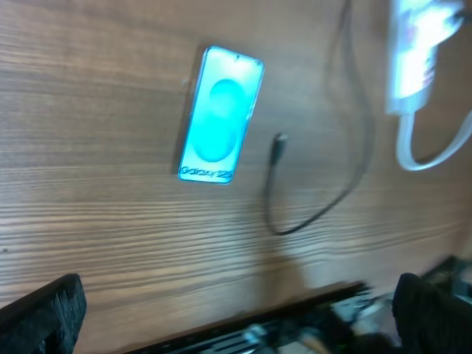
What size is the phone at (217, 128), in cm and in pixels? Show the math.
True size ≈ 14.8 cm
Edge pixels: (205, 181), (235, 53)
Size in pixels = √((235 − 205)² + (181 − 53)²) = 131 px
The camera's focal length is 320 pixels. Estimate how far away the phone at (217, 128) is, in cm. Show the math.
Depth = focal length × true size ÷ size in pixels = 320 × 14.8 ÷ 131 = 36.2 cm
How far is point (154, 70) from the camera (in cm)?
31.4
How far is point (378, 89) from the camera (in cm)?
48.4
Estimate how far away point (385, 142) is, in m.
0.540
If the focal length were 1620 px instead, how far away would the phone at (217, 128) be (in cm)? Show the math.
Depth = focal length × true size ÷ size in pixels = 1620 × 14.8 ÷ 131 = 183.0 cm
